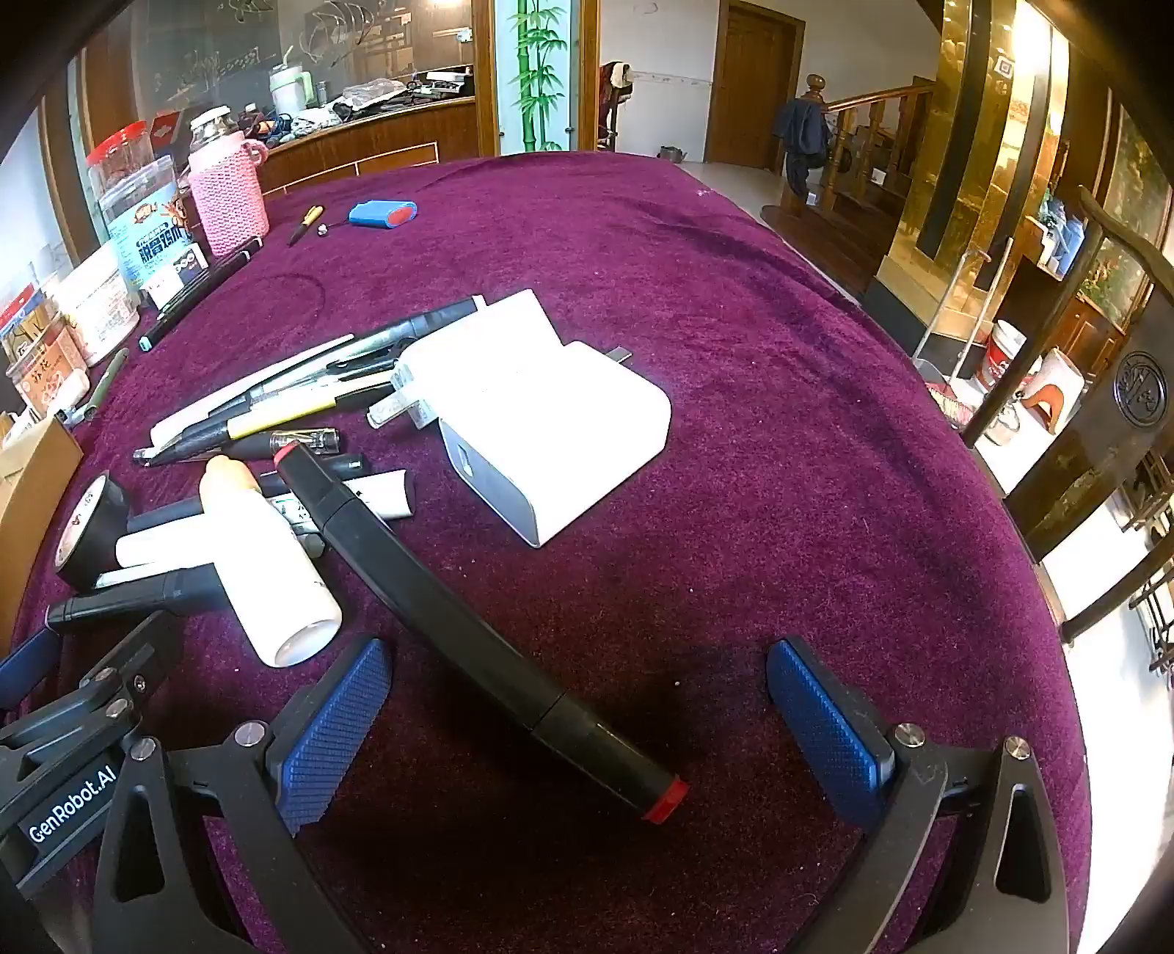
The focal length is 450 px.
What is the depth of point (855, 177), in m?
2.02
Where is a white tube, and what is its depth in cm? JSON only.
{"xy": [202, 409], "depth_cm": 15.7}
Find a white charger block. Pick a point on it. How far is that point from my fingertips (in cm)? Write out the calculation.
Where the fingertips would meet: pixel (583, 629), depth ≈ 12.9 cm
White charger block: pixel (548, 442), depth ≈ 11.9 cm
Forward = object depth - fingertip depth = 11.9 - 12.9 = -1.0 cm
Right of the fingertips ≈ -0.9 cm
Down from the fingertips ≈ -5.3 cm
Straight-line distance = sqrt(forward^2 + right^2 + down^2) = sqrt((-1.0)^2 + (-0.9)^2 + (-5.3)^2) = 5.5 cm
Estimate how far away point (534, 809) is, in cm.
8.9
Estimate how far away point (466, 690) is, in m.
0.11
